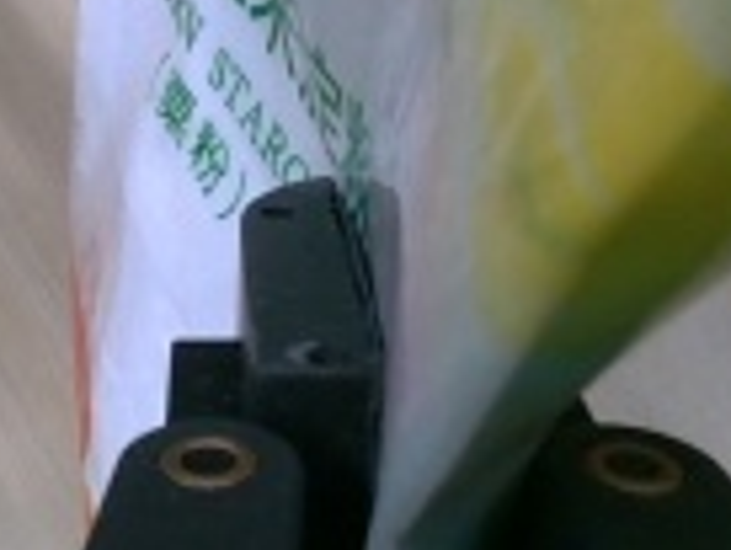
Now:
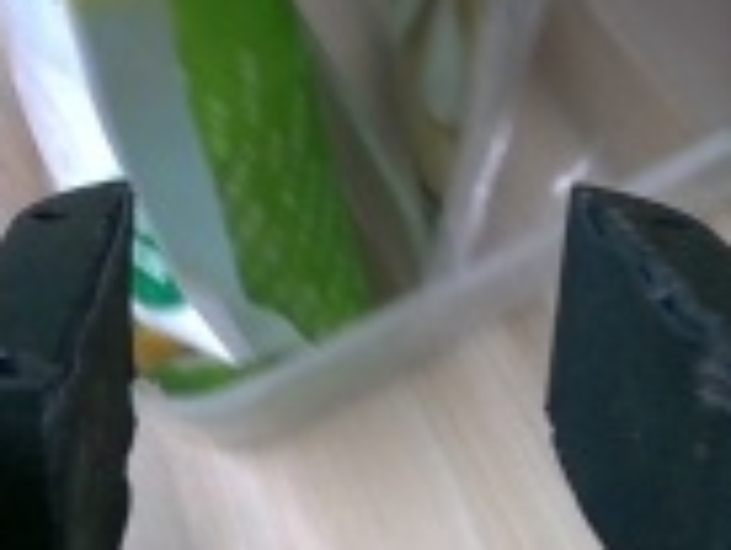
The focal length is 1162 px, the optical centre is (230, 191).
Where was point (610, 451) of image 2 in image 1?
on the gripper
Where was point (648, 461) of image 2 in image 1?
on the gripper
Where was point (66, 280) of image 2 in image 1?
on the gripper
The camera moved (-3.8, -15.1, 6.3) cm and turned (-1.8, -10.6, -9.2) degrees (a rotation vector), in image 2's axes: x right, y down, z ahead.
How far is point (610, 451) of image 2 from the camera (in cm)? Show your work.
Same point in image 1: it moves with the camera, so can't triangulate
Depth by eye ≈ 9.0 cm
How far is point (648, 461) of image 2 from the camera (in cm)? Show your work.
Same point in image 1: it moves with the camera, so can't triangulate
Depth by eye ≈ 8.4 cm
